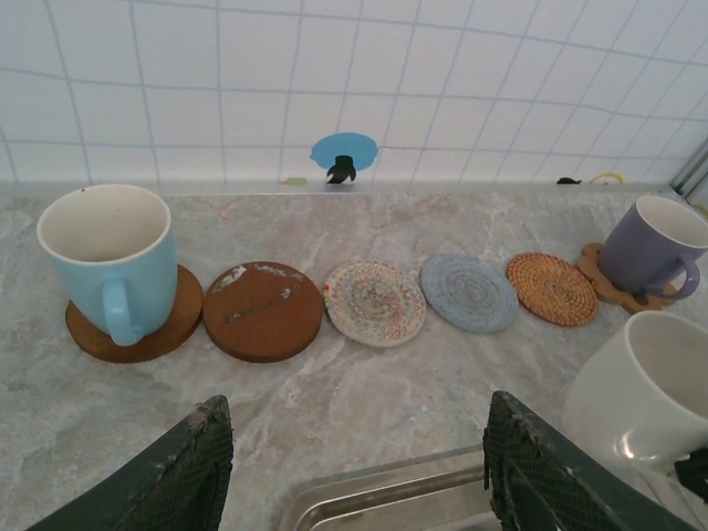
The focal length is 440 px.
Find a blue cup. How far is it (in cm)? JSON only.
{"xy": [106, 237], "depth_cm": 33.9}
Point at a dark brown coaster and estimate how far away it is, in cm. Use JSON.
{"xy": [263, 309], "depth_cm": 39.6}
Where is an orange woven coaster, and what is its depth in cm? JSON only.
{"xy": [551, 288], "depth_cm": 49.4}
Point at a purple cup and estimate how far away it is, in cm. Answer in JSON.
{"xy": [657, 242], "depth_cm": 45.7}
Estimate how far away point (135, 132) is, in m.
0.485
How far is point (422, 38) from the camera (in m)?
0.486
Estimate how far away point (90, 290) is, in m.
0.284
